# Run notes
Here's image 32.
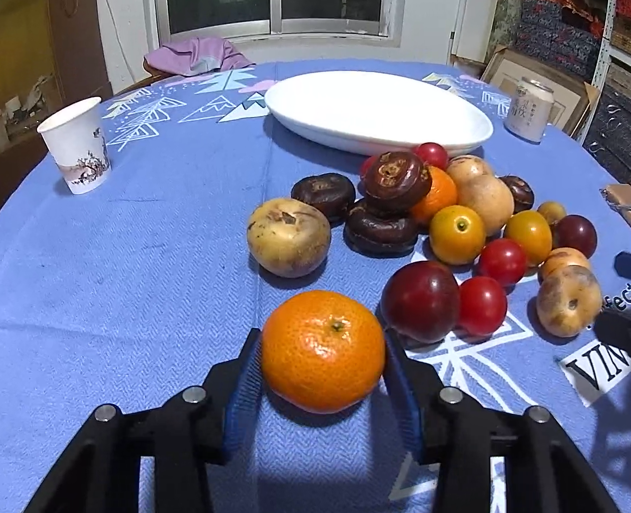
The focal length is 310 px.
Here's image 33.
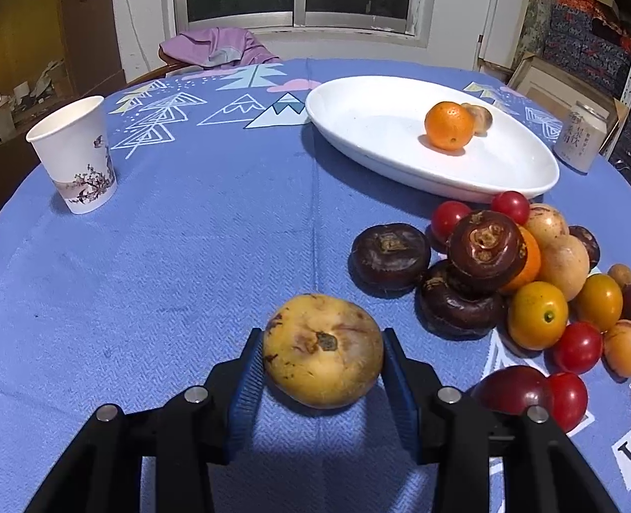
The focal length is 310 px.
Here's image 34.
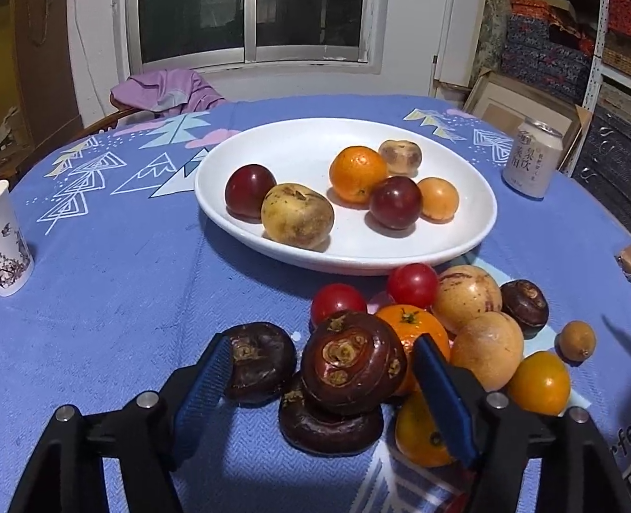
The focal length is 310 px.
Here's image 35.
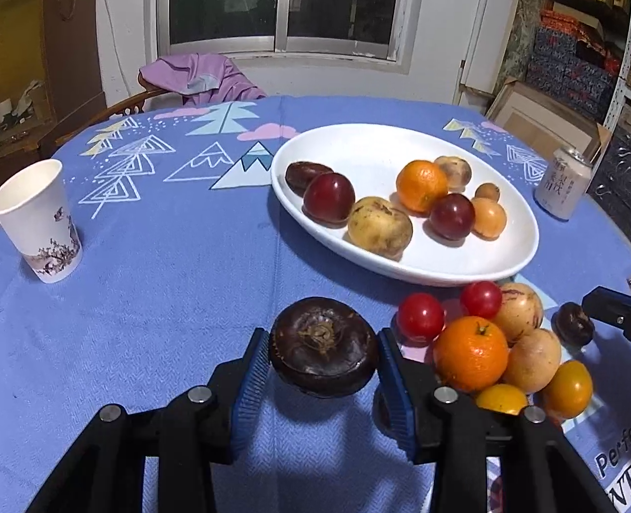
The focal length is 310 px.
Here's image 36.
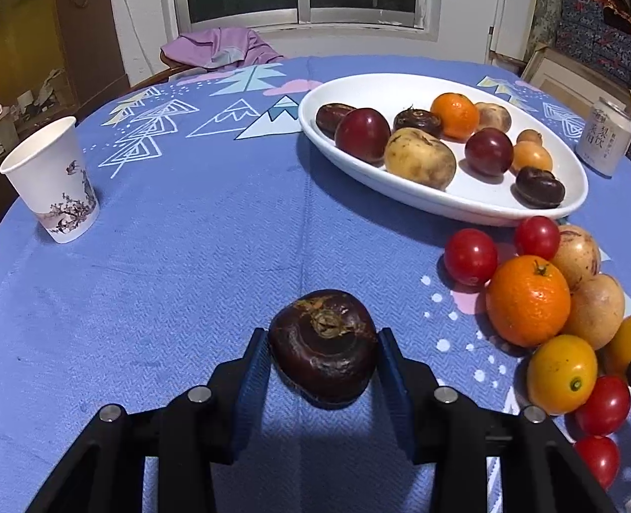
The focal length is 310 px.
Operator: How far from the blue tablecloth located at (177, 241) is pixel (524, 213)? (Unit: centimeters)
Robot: 20.5
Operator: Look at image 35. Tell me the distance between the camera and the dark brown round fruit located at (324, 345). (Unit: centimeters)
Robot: 10.7
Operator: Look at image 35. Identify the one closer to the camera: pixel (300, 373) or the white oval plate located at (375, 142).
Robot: pixel (300, 373)
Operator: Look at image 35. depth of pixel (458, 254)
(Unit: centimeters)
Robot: 23.4
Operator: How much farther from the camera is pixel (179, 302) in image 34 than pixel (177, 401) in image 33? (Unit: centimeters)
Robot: 10.8
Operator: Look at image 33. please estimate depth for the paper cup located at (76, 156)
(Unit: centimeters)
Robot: 17.1
